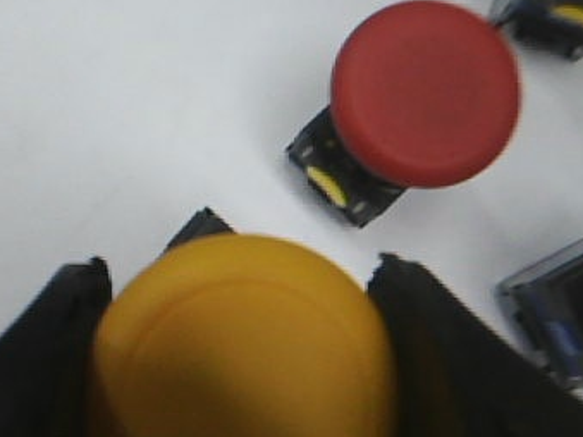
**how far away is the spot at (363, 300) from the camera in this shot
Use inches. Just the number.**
4.4

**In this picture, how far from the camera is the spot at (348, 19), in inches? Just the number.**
9.7

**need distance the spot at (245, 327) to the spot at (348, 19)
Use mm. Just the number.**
160

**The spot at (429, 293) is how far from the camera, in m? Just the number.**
0.112

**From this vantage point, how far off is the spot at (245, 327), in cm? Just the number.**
10.4

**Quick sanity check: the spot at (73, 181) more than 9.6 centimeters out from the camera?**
yes

